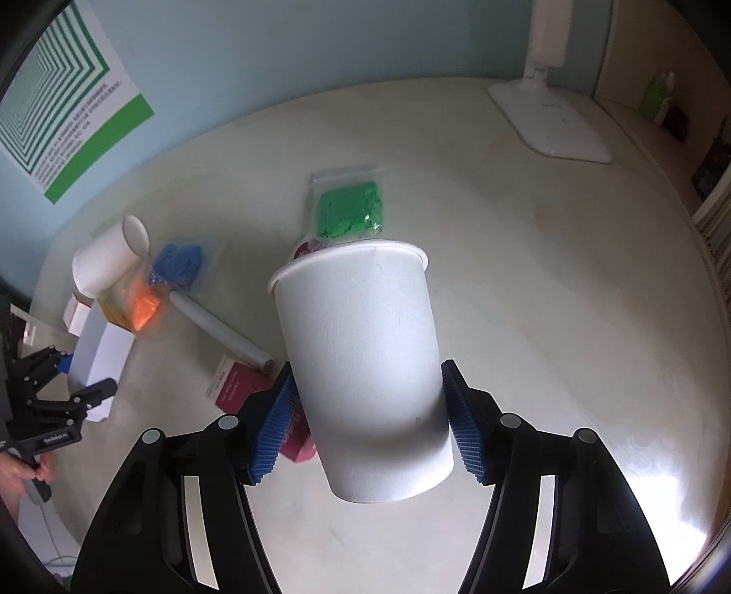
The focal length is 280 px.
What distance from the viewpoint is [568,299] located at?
14.9cm

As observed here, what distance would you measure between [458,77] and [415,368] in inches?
15.14

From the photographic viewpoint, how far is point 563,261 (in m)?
0.159

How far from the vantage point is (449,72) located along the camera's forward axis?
27.6cm

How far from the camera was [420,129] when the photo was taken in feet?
0.760

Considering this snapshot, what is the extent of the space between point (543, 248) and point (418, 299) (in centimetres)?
13.0

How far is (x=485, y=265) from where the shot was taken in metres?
0.167

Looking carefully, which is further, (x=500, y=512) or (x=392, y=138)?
(x=392, y=138)

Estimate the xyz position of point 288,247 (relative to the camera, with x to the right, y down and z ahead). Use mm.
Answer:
(-59, -37, 197)

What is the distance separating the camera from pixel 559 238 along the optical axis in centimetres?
16.5

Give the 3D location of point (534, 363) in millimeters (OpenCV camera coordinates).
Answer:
(95, 38, 139)

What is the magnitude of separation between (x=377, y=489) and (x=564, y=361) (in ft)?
0.427

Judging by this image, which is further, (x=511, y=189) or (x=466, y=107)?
(x=466, y=107)

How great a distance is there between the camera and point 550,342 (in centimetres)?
14.1

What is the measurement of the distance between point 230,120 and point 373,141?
0.858 ft

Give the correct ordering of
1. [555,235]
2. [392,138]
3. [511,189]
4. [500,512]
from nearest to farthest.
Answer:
1. [500,512]
2. [555,235]
3. [511,189]
4. [392,138]

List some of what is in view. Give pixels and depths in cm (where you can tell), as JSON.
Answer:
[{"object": "green-and-white poster", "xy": [69, 110]}, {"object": "upright white paper cup", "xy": [366, 361], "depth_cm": 8.3}, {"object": "green bag", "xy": [350, 208], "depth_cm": 18.5}]

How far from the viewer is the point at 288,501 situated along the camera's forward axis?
0.129 m
